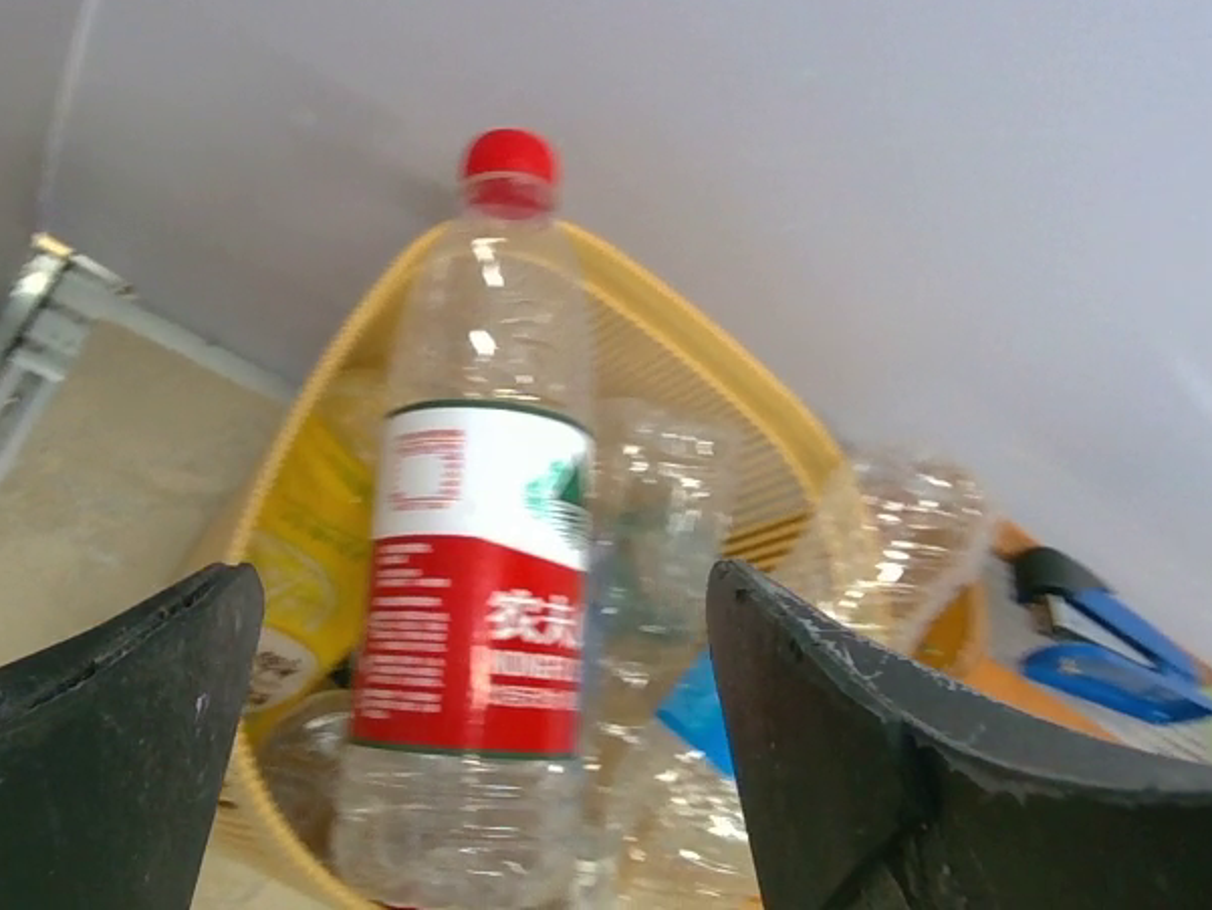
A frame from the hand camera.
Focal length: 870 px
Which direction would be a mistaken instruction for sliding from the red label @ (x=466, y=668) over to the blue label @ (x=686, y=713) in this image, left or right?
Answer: Left
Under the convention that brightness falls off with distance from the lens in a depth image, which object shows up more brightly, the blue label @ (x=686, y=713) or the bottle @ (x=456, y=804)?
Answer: The bottle
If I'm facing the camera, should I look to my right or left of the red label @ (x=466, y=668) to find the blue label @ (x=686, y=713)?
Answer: Left
